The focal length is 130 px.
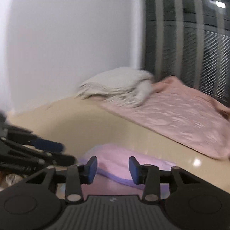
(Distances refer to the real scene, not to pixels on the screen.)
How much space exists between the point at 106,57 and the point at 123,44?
0.665 feet

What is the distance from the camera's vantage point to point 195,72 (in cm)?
66.4

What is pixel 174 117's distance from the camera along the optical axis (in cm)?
43.0

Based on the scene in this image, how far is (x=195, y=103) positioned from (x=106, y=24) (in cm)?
70.6

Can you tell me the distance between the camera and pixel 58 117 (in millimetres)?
428

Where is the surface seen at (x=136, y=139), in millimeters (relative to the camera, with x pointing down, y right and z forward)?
(59, 54, 321)

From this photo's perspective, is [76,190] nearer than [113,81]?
Yes

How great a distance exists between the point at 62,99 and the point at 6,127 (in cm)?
48.0

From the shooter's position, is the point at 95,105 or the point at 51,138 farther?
the point at 95,105

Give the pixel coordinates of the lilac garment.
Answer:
(123, 162)

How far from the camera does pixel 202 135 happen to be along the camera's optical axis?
323mm

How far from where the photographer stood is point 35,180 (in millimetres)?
66

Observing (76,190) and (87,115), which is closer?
(76,190)

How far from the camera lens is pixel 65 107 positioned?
1.689ft

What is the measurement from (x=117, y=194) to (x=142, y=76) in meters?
0.534

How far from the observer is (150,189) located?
0.061 m

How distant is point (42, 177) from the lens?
0.073 m

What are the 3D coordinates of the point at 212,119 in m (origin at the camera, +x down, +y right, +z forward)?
(0.007, 0.397, 0.431)
